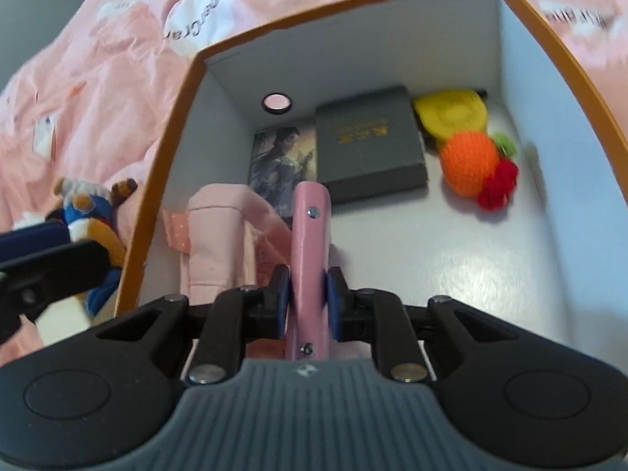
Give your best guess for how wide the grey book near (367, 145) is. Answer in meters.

approximately 0.072 meters

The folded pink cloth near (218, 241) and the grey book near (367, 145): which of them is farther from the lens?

the grey book

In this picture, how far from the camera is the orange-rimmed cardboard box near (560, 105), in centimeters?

approximately 13.3 centimeters

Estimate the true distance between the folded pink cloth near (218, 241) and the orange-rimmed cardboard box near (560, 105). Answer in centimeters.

approximately 18.4 centimeters

